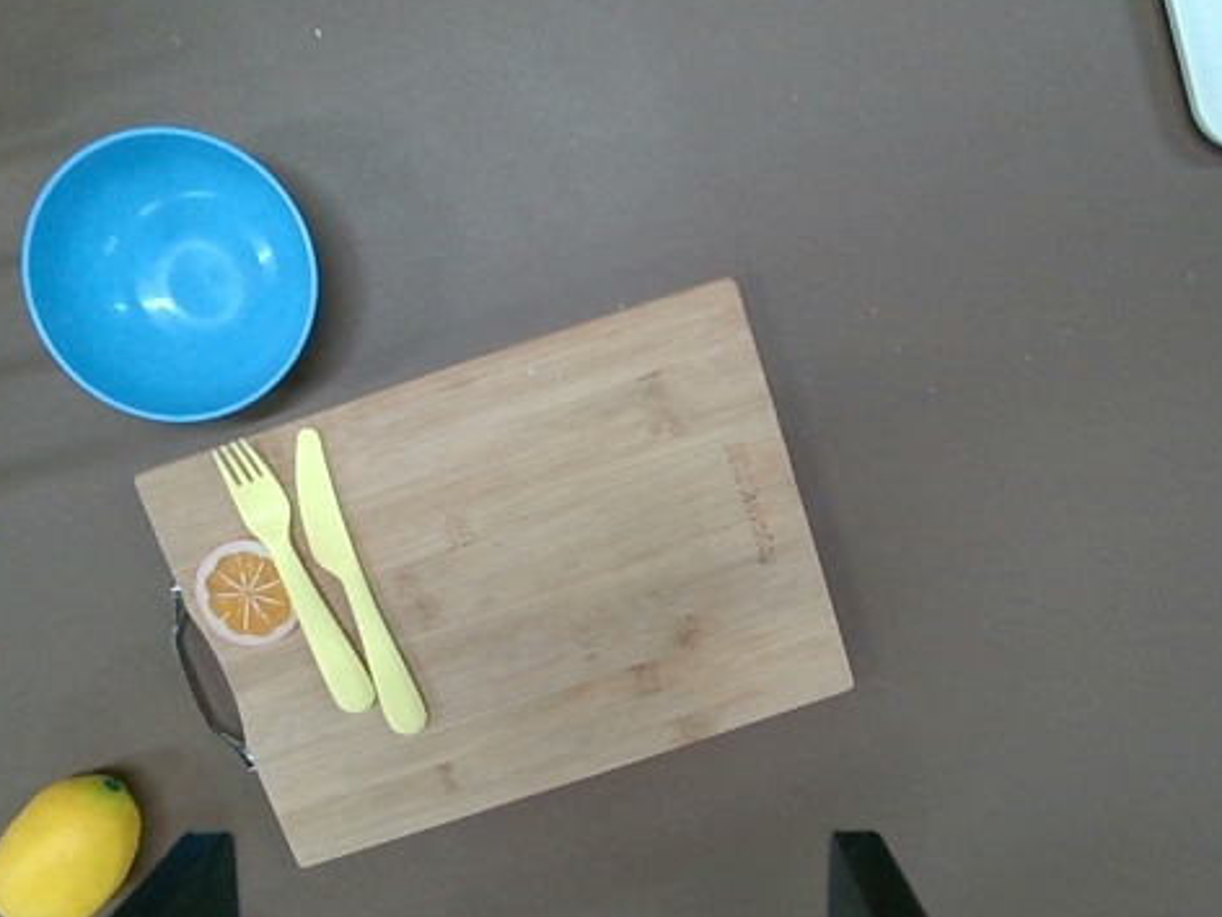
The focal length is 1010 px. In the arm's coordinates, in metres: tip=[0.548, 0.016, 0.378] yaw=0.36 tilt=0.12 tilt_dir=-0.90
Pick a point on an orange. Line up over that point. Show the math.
Orange: at (242, 591)
Going straight down, the gripper lands at: (552, 451)
Offset right in the image ≈ -0.165 m
Offset up in the image ≈ -0.070 m
Image right, in the arm's axes = (cos(yaw), sin(yaw)) = (cos(0.36), sin(0.36)) = (0.936, 0.352)
Image up, in the arm's axes = (-sin(yaw), cos(yaw)) = (-0.352, 0.936)
Move = offset right · image right + offset up · image up = -0.165 · (0.936, 0.352) + (-0.070) · (-0.352, 0.936) = (-0.130, -0.124) m
New position = tip + move = (0.548, 0.016) + (-0.130, -0.124) = (0.418, -0.108) m
Distance to move = √((-0.130)² + (-0.124)²) = 0.180 m
Already lined up (within 0.02 m)? 0.180 ≥ 0.02, so no
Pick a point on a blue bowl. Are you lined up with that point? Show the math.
Blue bowl: at (166, 257)
Going straight down, the gripper lands at: (552, 451)
Offset right in the image ≈ -0.189 m
Offset up in the image ≈ 0.102 m
Image right, in the arm's axes = (cos(yaw), sin(yaw)) = (cos(0.36), sin(0.36)) = (0.936, 0.352)
Image up, in the arm's axes = (-sin(yaw), cos(yaw)) = (-0.352, 0.936)
Move = offset right · image right + offset up · image up = -0.189 · (0.936, 0.352) + 0.102 · (-0.352, 0.936) = (-0.213, 0.029) m
New position = tip + move = (0.548, 0.016) + (-0.213, 0.029) = (0.335, 0.045) m
Distance to move = √((-0.213)² + 0.029²) = 0.215 m
Lined up (within 0.02 m)? 0.215 ≥ 0.02, so no
